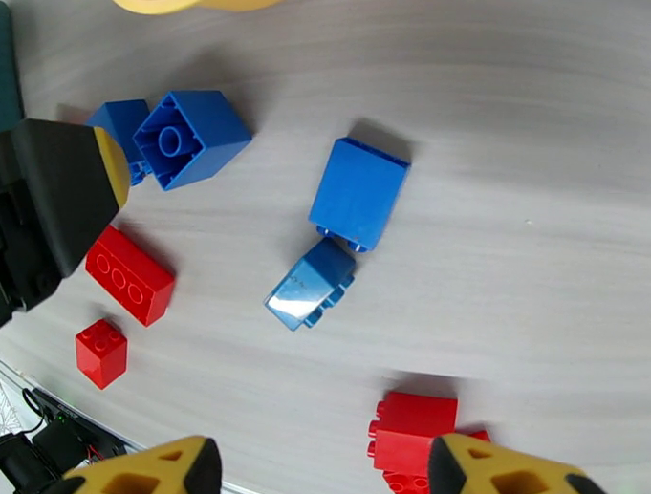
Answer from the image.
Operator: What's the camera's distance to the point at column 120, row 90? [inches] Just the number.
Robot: 8.1
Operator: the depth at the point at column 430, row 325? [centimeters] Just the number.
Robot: 18.5
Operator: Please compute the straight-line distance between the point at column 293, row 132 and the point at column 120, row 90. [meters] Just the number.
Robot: 0.122
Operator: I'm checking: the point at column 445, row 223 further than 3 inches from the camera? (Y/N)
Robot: Y.
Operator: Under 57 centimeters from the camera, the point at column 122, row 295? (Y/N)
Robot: Y.
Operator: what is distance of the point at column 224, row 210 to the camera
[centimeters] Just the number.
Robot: 20.6
